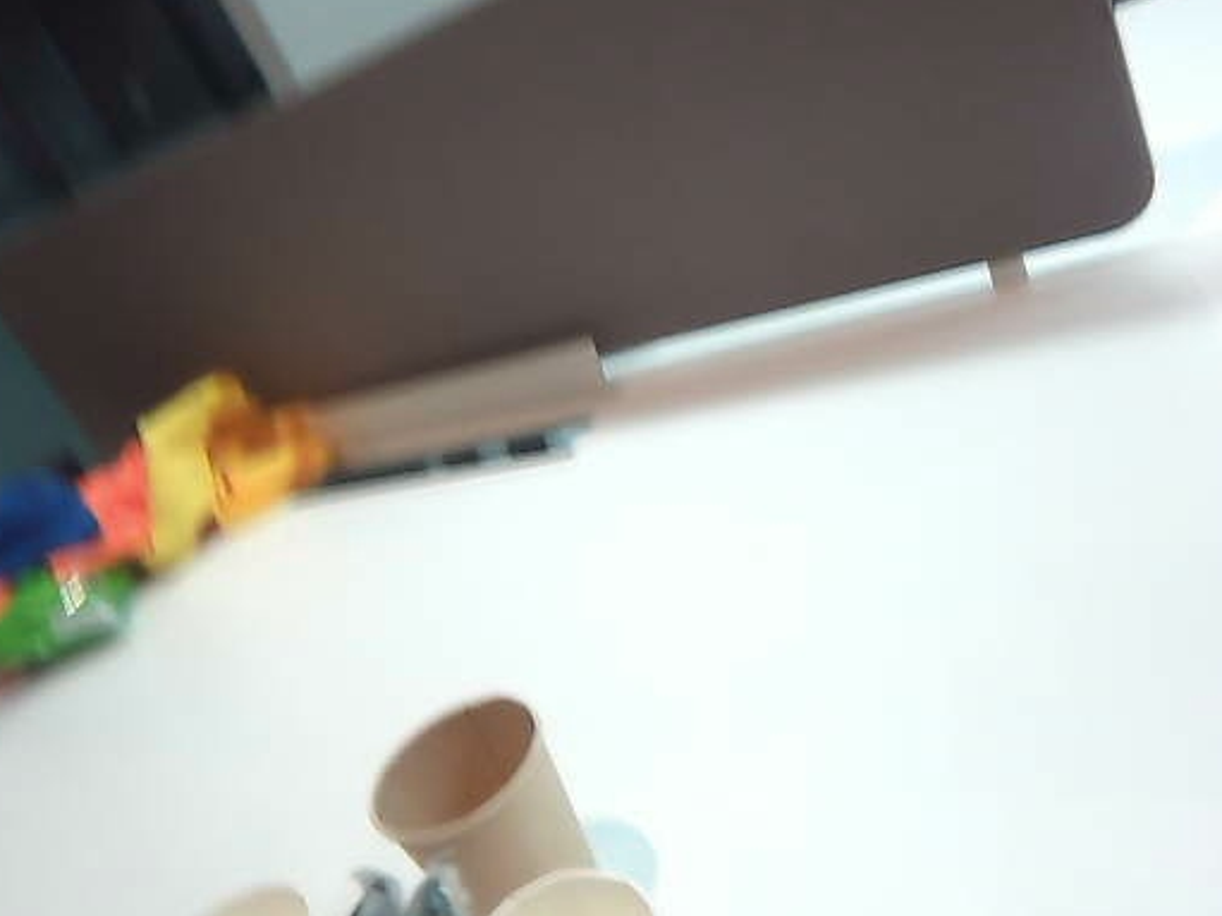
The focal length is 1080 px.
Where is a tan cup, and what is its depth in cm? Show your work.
Pixel: (477, 823)
Edge pixels: (405, 848), (556, 771)
Apparent size = √((556 - 405)² + (848 - 771)²) = 169 px
Physical size ≈ 6.3 cm
Distance = focal length · physical size / apparent size = 1080 · 6.3 / 169 = 40.3 cm
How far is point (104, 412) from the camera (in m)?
1.34
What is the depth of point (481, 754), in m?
0.46
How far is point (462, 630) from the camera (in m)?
0.70
